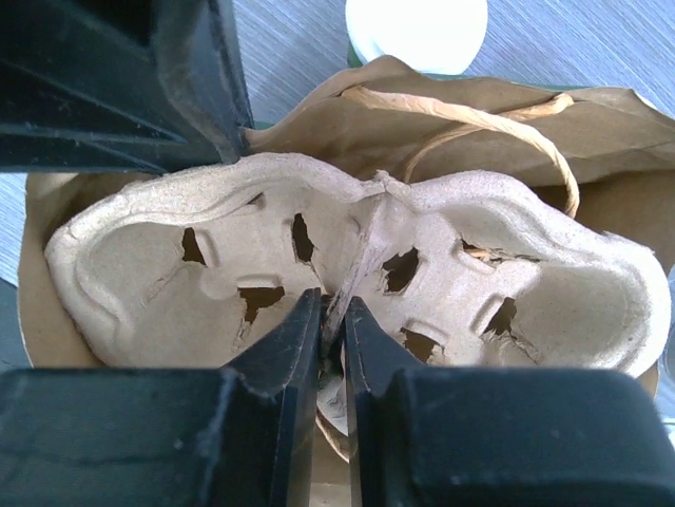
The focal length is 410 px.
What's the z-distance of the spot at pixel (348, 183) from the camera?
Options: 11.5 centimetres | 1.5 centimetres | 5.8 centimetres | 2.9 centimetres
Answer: 11.5 centimetres
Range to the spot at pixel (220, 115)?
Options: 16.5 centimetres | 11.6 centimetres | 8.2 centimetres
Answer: 8.2 centimetres
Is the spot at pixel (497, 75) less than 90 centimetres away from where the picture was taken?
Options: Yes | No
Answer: Yes
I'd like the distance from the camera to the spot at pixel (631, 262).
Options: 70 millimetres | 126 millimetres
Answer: 126 millimetres
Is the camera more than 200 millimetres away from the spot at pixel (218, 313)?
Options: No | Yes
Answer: No
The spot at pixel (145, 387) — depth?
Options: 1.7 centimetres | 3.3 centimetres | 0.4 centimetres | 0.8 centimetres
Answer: 3.3 centimetres
